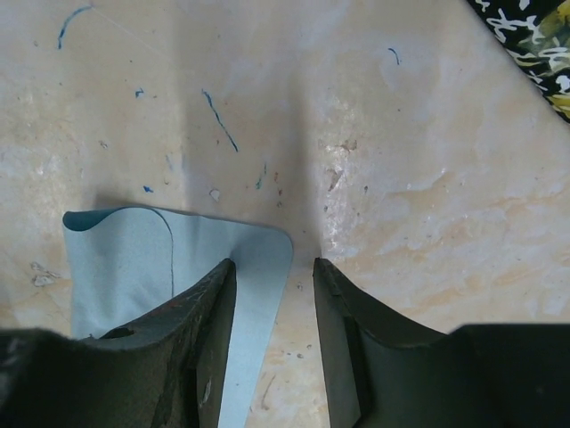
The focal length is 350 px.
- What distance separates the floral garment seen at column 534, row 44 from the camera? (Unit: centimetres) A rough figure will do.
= 11
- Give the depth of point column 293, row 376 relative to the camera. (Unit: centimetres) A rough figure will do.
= 18
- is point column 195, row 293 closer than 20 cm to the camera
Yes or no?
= yes
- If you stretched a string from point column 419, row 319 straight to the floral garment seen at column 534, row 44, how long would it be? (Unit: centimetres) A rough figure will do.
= 12
